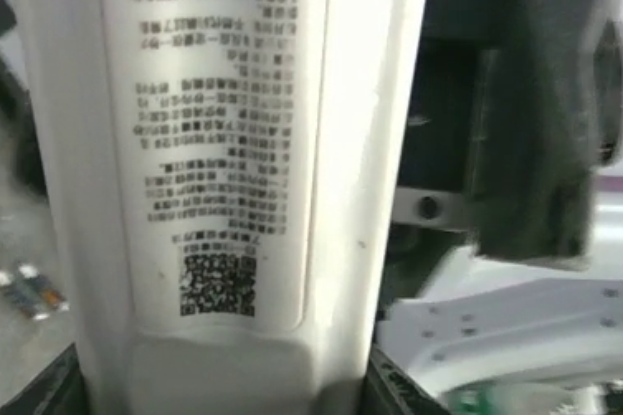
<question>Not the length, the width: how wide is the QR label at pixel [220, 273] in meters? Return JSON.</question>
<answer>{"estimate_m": 0.010}</answer>
